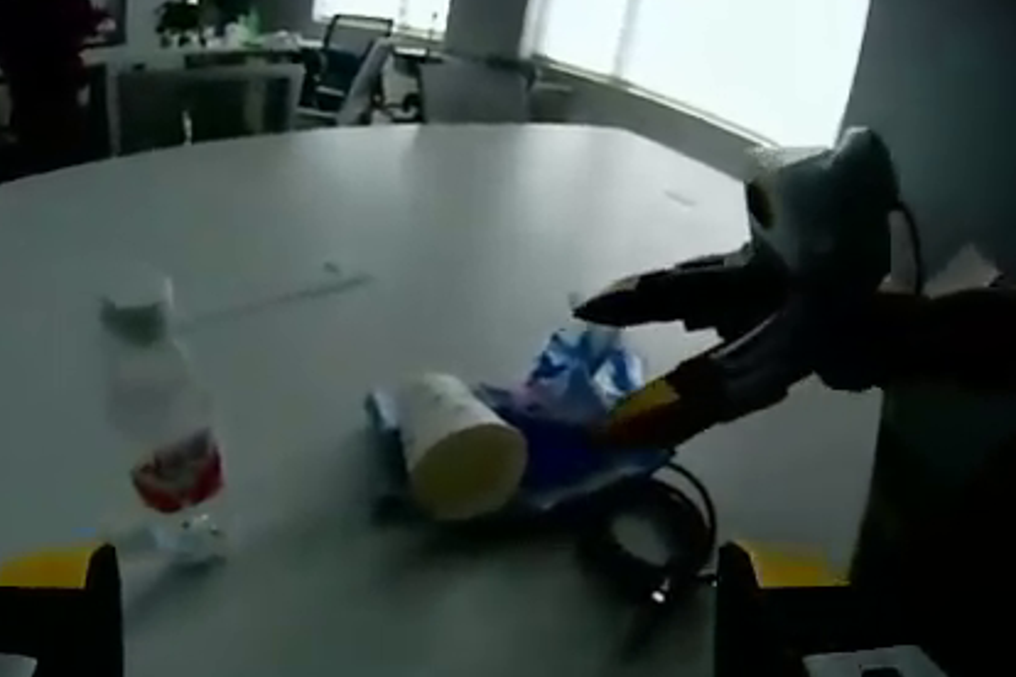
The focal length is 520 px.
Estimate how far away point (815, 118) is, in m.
1.751
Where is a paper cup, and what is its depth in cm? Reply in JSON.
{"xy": [465, 457], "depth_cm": 29.2}
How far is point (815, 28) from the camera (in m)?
1.593
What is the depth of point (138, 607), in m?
0.225
